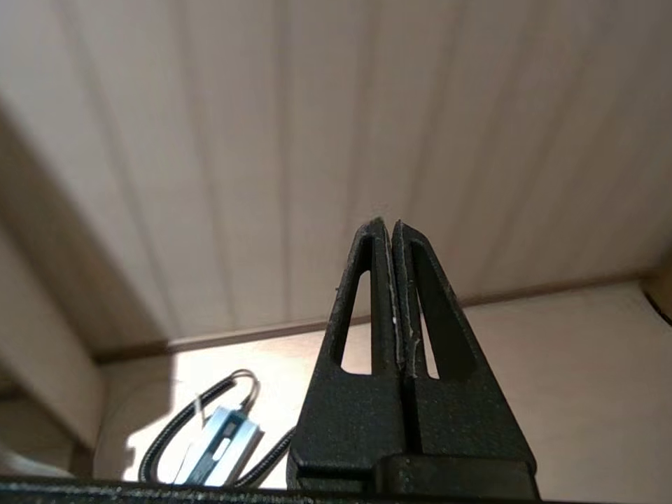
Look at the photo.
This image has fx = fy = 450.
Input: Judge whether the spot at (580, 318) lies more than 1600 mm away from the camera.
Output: no
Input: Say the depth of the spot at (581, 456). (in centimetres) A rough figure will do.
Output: About 95 cm from the camera.
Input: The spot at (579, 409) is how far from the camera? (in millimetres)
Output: Roughly 1013 mm from the viewpoint.
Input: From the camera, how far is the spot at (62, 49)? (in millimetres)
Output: Approximately 551 mm.
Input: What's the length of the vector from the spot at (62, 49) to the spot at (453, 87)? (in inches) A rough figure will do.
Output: Looks like 21 in.
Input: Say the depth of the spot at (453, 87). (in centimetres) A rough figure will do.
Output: Maybe 67 cm.
